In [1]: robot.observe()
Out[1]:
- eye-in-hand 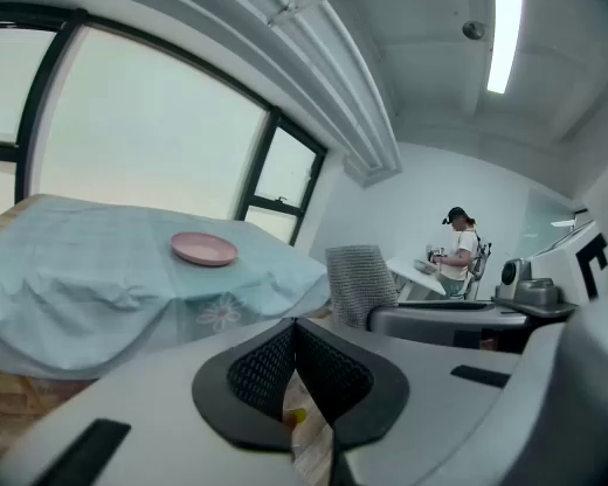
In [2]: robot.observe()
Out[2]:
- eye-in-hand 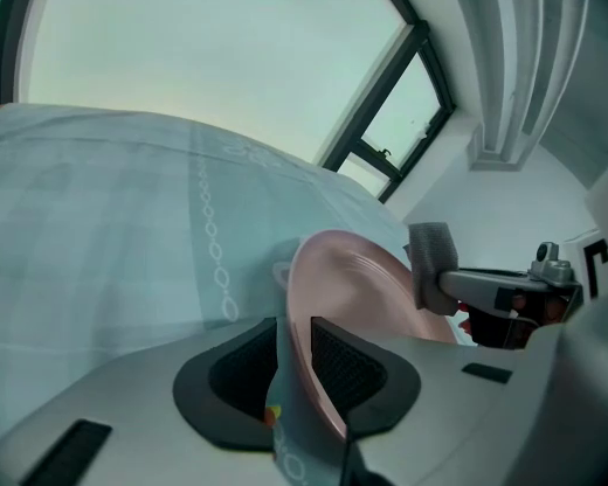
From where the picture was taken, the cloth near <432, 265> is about 6.4 in away.
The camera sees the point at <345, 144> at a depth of 35.9 in.
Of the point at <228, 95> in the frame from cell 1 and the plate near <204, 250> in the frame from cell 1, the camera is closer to the plate near <204, 250> in the frame from cell 1.
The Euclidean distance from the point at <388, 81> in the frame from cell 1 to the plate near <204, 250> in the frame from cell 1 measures 124.6 in.
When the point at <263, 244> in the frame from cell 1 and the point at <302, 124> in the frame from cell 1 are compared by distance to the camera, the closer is the point at <263, 244> in the frame from cell 1.
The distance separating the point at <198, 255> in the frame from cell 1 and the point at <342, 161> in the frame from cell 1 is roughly 73.5 in.
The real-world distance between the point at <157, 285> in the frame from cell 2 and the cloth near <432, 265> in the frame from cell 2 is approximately 9.4 in.
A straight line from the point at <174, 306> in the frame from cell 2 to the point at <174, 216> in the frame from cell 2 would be 3.5 in long.
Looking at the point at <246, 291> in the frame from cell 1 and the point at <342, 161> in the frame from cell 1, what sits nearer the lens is the point at <246, 291> in the frame from cell 1.
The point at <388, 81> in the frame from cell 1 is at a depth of 73.7 in.
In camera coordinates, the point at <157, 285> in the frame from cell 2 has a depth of 3.8 in.
